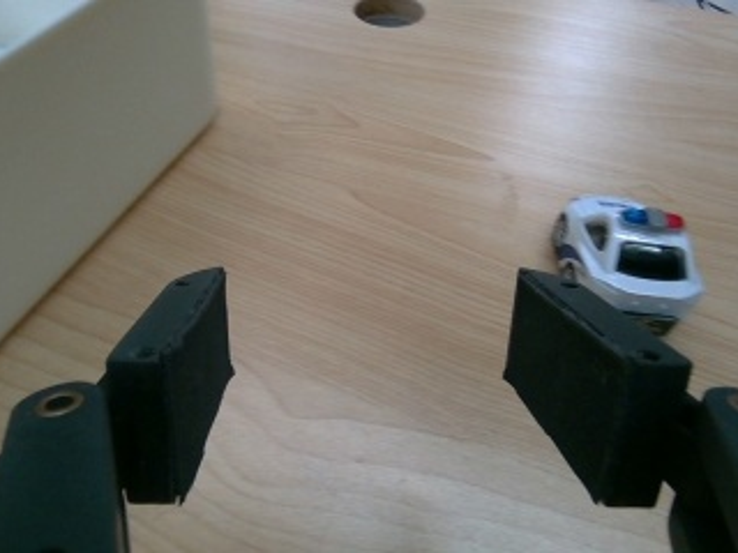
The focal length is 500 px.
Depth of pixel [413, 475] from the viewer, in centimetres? around 16.0 centimetres
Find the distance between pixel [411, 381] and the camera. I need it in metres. around 0.180 metres
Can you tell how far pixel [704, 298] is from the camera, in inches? around 8.3 inches
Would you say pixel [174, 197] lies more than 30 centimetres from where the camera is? no
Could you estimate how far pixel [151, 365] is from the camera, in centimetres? around 6.5 centimetres
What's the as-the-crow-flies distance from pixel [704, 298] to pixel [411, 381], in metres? around 0.126 metres
